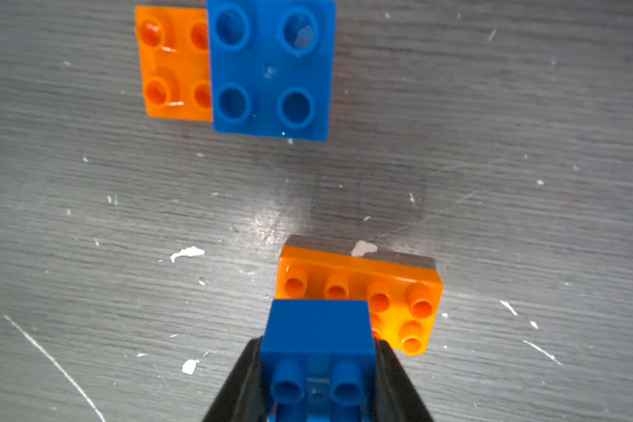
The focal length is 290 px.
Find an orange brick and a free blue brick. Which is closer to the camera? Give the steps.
Orange brick: at (401, 290), depth ≈ 11.0 cm
Free blue brick: at (271, 35), depth ≈ 7.1 cm
Compare the depths: 7.1 < 11.0
Answer: free blue brick
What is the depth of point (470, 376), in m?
0.130
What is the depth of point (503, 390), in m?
0.131
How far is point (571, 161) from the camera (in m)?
0.100
